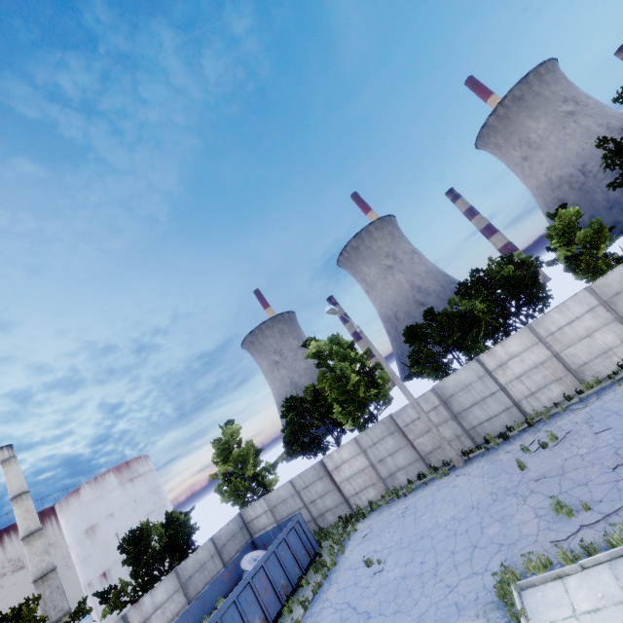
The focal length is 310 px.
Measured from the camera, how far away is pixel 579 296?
48.4 ft

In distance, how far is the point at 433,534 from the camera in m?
11.9

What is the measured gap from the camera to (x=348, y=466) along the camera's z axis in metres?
19.7

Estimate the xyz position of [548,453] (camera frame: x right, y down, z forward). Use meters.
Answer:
(8.97, 5.36, 11.79)

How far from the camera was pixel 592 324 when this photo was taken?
14.5 meters

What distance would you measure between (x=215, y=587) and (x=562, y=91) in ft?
370

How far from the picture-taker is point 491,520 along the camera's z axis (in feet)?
34.5

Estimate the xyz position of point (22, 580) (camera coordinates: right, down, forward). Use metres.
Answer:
(-52.99, 49.41, 57.19)

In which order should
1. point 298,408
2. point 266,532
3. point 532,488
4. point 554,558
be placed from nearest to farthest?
point 554,558 → point 532,488 → point 266,532 → point 298,408

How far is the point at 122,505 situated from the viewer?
44.3 meters

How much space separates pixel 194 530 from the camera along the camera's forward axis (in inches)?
910

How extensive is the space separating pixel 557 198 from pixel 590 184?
734 cm

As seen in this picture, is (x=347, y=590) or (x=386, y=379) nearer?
(x=347, y=590)

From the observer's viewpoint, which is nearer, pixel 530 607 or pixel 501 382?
pixel 530 607

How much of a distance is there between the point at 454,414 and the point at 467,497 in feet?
16.3

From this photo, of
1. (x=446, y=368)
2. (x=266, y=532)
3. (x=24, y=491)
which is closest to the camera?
(x=266, y=532)

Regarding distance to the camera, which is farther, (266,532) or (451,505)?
(266,532)

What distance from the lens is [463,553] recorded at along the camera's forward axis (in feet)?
32.6

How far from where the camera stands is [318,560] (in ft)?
51.3

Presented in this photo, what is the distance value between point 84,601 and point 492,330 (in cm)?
2819

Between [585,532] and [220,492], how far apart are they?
23028mm

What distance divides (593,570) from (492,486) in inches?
228

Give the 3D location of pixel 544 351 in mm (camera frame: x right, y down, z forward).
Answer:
(11466, 1987, 15320)
